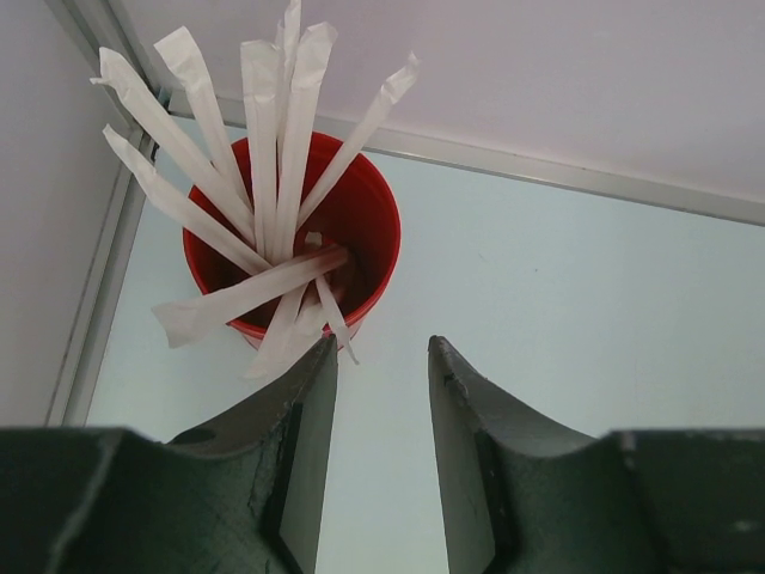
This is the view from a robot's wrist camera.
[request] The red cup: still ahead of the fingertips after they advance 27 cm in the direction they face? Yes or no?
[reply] No
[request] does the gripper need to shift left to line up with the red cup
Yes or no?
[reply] Yes
